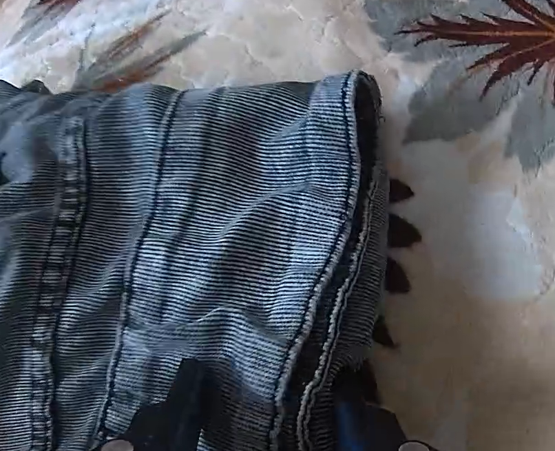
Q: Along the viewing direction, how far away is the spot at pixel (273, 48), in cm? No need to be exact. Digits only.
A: 20
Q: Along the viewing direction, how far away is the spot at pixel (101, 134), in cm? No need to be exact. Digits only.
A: 15
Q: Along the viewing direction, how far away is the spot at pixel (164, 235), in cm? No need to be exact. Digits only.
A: 13
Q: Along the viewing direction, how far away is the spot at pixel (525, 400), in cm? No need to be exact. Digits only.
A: 11
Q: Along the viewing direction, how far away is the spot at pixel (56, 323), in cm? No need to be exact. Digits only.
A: 13
